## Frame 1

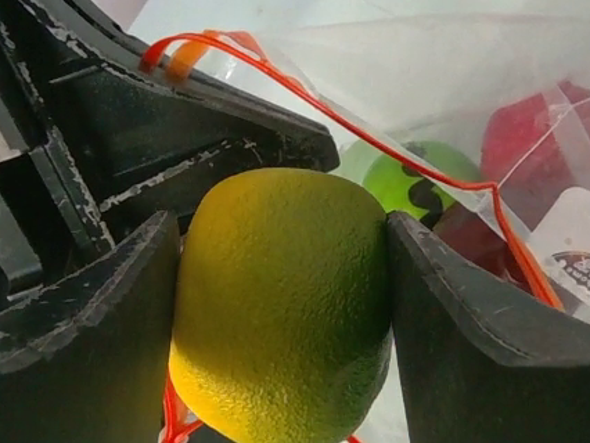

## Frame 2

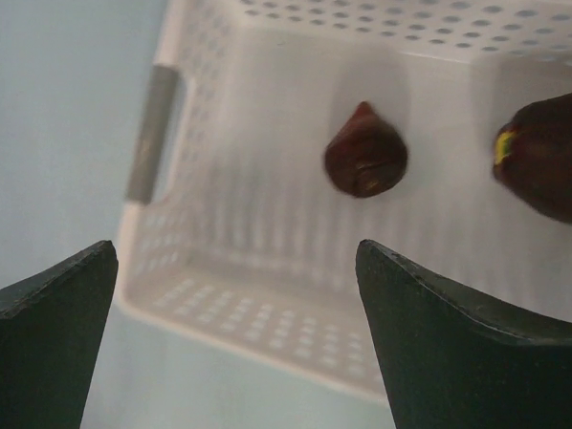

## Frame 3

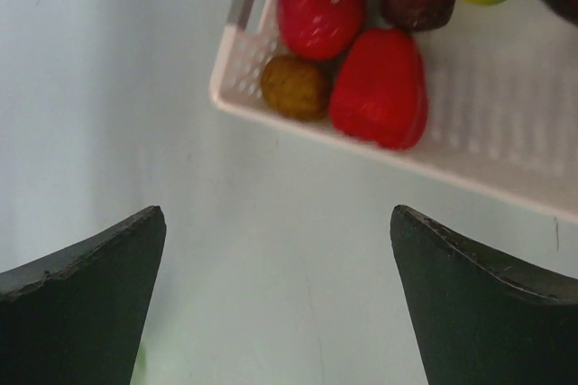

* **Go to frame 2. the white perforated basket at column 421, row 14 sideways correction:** Right by 10.2 centimetres
